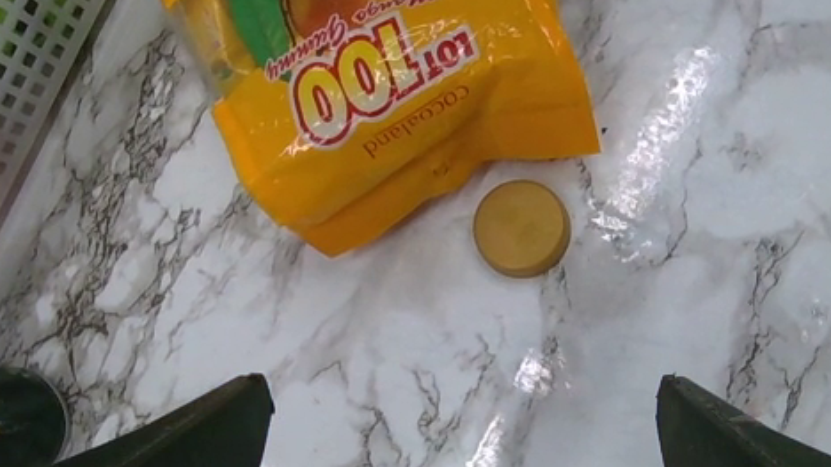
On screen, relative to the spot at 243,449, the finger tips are higher.
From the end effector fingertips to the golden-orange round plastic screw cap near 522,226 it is 0.148 m.
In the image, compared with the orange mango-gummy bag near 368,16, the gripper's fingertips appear lower.
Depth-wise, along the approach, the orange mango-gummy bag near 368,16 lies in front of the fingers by 0.152 m.
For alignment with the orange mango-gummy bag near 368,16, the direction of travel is left.
